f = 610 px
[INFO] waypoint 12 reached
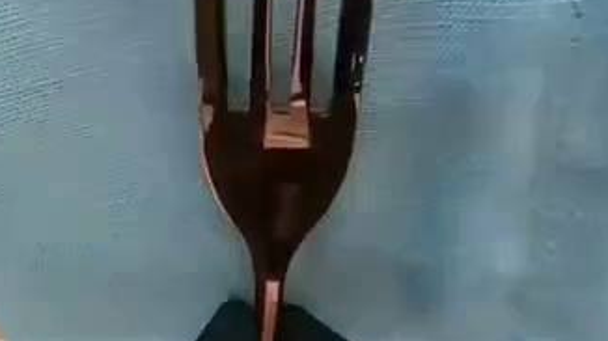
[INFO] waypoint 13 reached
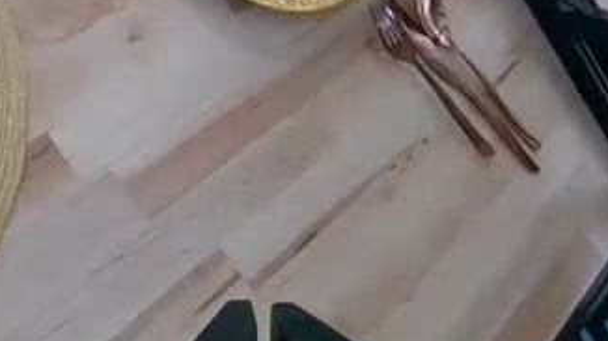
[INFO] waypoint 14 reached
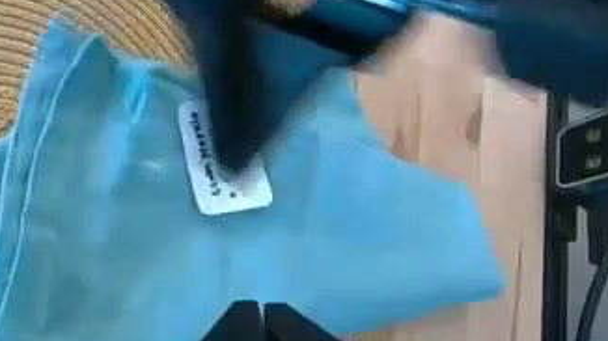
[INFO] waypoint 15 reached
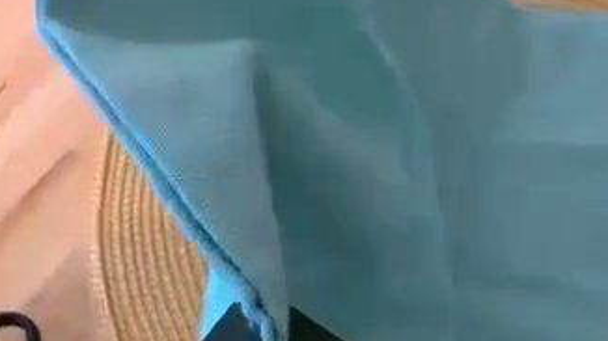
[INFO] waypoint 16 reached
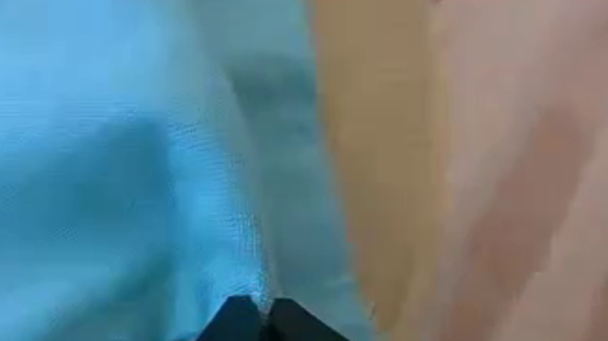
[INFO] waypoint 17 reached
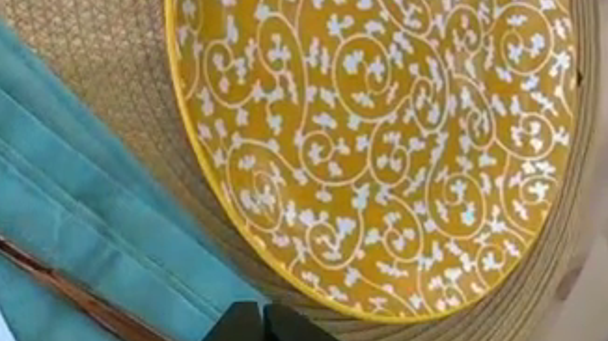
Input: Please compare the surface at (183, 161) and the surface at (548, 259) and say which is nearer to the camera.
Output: the surface at (183, 161)
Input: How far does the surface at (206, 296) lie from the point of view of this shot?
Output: 20.7 cm
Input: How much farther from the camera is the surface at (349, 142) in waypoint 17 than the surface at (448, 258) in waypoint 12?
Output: 14.9 cm
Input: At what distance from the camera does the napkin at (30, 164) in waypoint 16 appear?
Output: 13.8 cm
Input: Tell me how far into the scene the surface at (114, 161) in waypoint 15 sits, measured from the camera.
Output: 27.8 cm
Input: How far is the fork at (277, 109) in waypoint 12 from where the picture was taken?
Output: 8.5 cm
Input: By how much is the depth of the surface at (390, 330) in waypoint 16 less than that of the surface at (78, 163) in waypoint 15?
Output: 8.3 cm
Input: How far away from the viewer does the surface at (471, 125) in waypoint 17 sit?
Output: 29.5 cm
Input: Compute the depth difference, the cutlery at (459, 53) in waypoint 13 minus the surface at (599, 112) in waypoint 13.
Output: -9.7 cm
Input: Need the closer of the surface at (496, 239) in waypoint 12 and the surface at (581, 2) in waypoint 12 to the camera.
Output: the surface at (581, 2) in waypoint 12
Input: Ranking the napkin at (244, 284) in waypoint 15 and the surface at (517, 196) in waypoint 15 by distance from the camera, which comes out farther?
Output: the surface at (517, 196) in waypoint 15
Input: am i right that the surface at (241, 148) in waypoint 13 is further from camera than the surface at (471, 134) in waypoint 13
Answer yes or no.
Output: no
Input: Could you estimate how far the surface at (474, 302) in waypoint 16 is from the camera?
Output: 21.8 cm
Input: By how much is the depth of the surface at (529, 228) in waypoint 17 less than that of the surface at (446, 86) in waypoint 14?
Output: 8.0 cm
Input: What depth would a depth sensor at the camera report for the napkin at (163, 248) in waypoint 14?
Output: 22.7 cm
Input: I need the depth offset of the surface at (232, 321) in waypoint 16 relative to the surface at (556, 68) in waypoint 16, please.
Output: -17.4 cm
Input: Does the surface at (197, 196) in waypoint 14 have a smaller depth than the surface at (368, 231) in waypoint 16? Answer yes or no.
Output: no
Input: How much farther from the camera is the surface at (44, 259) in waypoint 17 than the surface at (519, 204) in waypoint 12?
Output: 7.9 cm
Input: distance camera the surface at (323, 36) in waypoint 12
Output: 8.1 cm
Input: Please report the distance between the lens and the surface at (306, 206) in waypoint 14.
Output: 26.5 cm
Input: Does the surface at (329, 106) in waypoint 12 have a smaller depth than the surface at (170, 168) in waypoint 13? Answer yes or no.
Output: yes
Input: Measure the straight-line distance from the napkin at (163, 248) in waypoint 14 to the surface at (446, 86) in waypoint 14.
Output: 21.4 cm
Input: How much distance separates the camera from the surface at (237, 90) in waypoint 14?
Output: 18.5 cm
